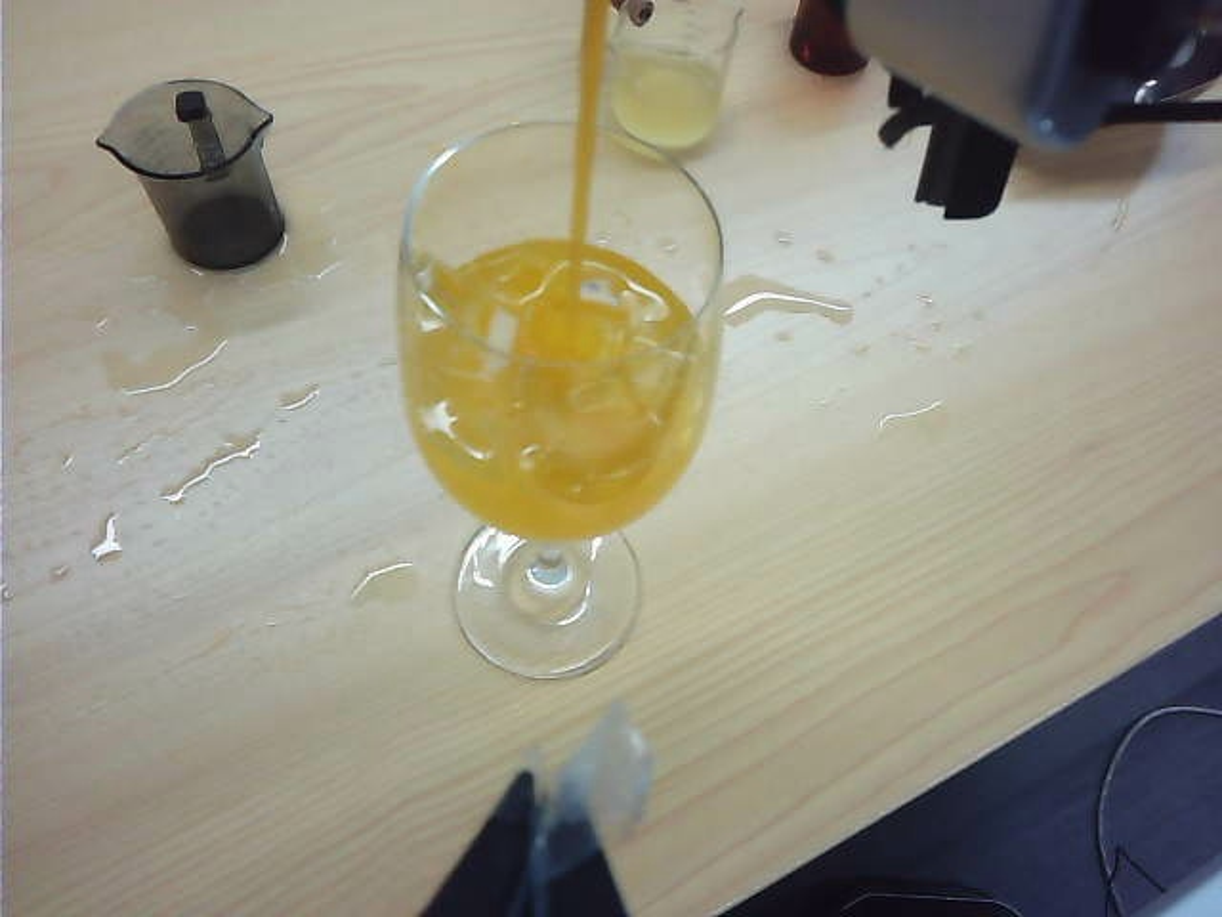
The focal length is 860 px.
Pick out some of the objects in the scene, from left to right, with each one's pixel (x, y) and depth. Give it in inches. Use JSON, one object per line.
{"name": "small black measuring cup", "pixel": [193, 146], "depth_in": 15.3}
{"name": "clear glass beaker", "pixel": [667, 73], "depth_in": 18.2}
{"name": "brown glass bottle", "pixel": [820, 39], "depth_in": 19.4}

